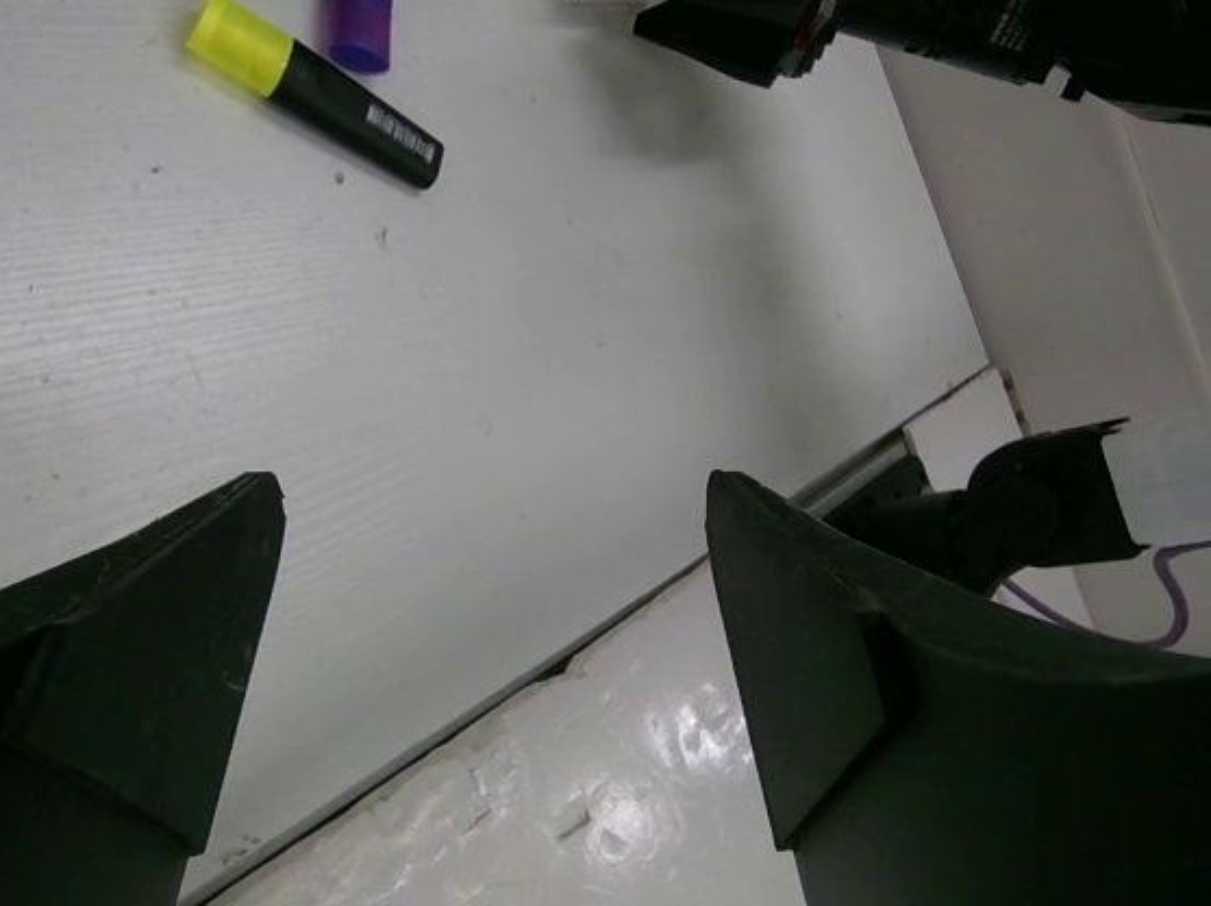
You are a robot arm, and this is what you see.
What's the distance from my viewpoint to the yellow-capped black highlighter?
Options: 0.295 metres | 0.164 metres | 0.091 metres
0.295 metres

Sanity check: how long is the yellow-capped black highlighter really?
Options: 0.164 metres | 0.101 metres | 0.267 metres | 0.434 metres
0.101 metres

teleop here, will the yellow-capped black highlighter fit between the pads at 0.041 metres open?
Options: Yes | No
Yes

